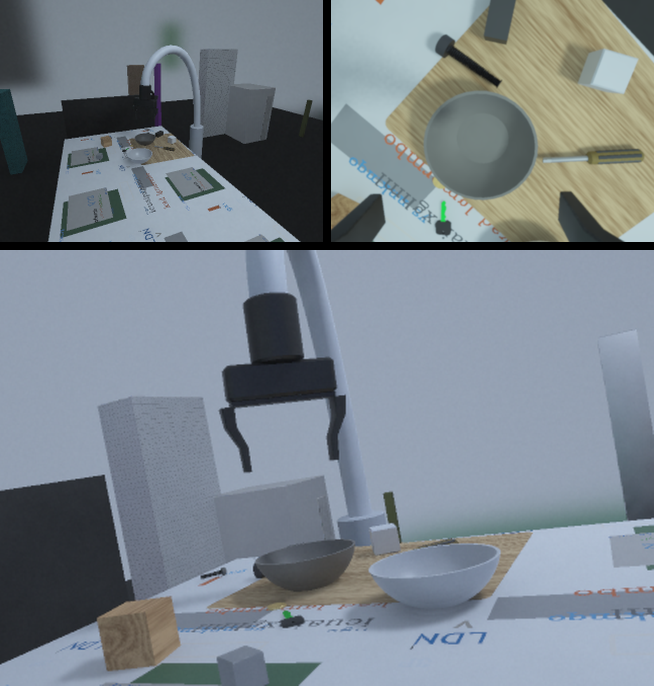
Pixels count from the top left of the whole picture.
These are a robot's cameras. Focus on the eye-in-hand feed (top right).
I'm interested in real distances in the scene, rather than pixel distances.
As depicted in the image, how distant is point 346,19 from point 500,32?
0.578ft

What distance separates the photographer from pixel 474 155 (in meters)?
0.250

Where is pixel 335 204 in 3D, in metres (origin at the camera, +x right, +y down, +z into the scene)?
(-0.198, 0.105, 0.252)

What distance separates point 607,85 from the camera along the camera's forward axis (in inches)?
7.92

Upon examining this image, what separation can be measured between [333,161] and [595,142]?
33.2cm

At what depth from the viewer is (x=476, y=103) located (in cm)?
22.5

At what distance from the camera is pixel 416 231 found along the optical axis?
0.912ft

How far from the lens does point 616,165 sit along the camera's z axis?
0.253 meters

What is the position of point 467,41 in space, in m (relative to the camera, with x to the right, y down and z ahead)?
(-0.028, -0.090, 0.228)

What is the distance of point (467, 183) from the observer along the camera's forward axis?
235 millimetres

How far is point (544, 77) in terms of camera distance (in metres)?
0.235

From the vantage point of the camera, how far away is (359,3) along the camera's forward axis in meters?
0.223
